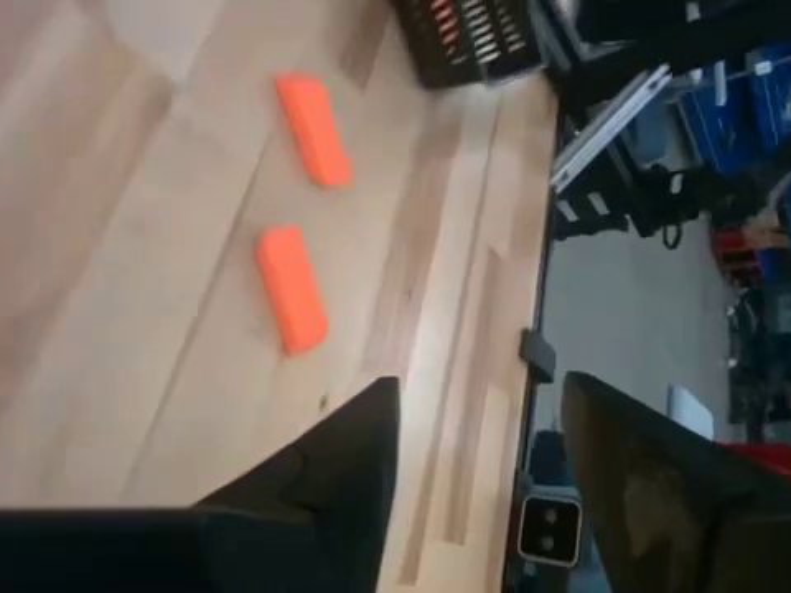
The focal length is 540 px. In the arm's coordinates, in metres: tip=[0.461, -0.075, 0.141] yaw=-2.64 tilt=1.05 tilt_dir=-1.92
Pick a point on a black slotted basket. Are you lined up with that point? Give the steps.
Black slotted basket: at (470, 35)
Spot straight below the gripper: (150, 418)
Gap right in the image ≈ 0.138 m
Gap up in the image ≈ 0.238 m
Image right, in the arm's axes = (cos(yaw), sin(yaw)) = (cos(-2.64), sin(-2.64)) = (-0.877, -0.481)
Image up, in the arm's axes = (-sin(yaw), cos(yaw)) = (0.481, -0.877)
Move = gap right * image right + gap up * image up = 0.138 * (-0.877, -0.481) + 0.238 * (0.481, -0.877) = (-0.007, -0.275) m
New position = tip + move = (0.461, -0.075) + (-0.007, -0.275) = (0.454, -0.350) m
Distance to move = sqrt((-0.007)^2 + (-0.275)^2) = 0.275 m
Lined up (within 0.02 m)? 0.275 >= 0.02, so no
